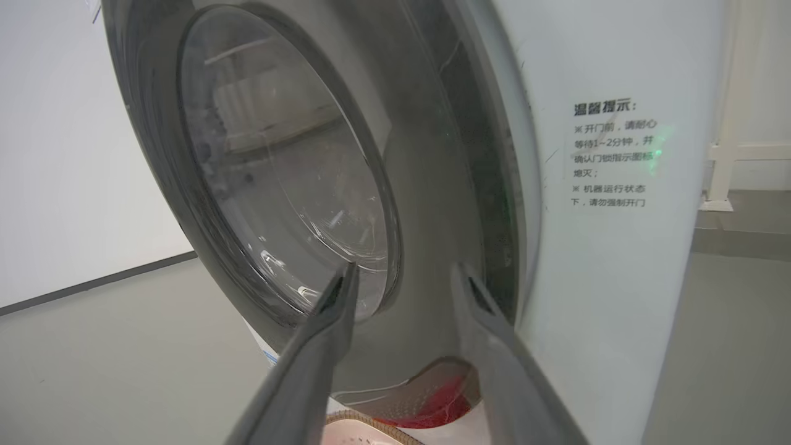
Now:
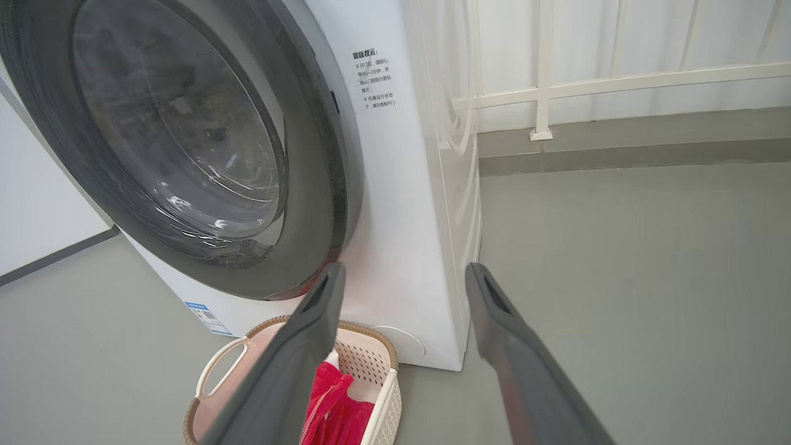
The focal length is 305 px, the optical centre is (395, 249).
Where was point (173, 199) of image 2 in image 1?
[265, 255]
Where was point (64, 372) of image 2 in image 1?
[151, 389]
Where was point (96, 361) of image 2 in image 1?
[179, 384]
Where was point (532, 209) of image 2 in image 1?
[707, 308]
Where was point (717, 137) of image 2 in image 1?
out of view
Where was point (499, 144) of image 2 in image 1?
hidden
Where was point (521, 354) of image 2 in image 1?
on the gripper
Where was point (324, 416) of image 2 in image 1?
out of view
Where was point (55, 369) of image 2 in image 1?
[145, 382]
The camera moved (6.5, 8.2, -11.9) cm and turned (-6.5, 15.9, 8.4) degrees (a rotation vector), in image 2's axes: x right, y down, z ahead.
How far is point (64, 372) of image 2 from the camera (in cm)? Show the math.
Match in image 1: (151, 389)
Lens distortion: too large to triangulate
Depth ≈ 79.1 cm
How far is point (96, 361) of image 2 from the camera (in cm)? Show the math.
Match in image 1: (179, 384)
Lens distortion: too large to triangulate
Depth ≈ 80.0 cm
